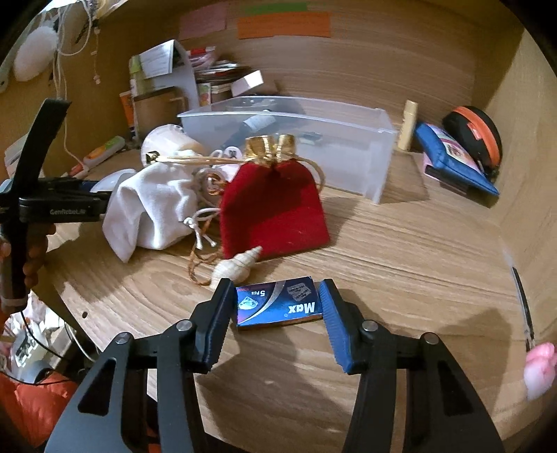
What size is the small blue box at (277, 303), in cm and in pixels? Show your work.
True size ≈ 4.5 cm
Edges: (238, 309), (318, 297)
Apparent size = √((318 - 238)² + (309 - 297)²) = 81 px
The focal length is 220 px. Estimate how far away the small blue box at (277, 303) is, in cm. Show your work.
Distance = focal length · true size / apparent size = 220 · 4.5 / 81 = 12.2 cm
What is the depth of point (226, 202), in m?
0.136
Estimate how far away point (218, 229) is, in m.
0.171
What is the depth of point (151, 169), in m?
0.120
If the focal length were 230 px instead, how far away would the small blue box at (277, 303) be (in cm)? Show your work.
Distance = focal length · true size / apparent size = 230 · 4.5 / 81 = 12.8 cm
